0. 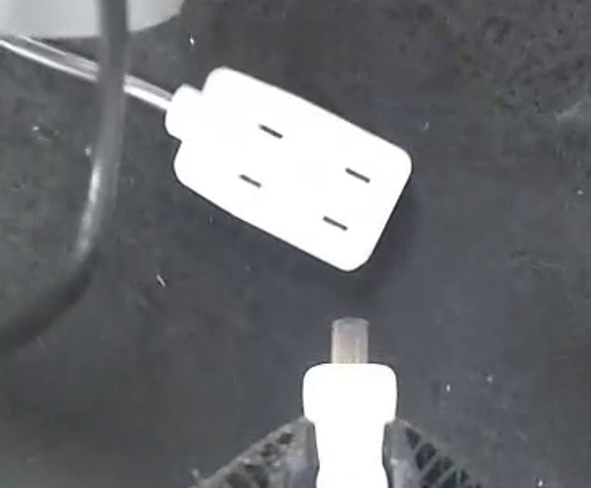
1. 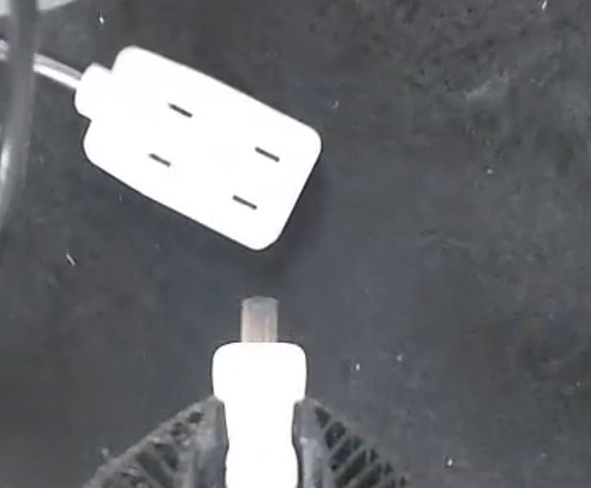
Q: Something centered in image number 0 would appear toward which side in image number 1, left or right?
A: left
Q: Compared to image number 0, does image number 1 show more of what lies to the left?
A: no
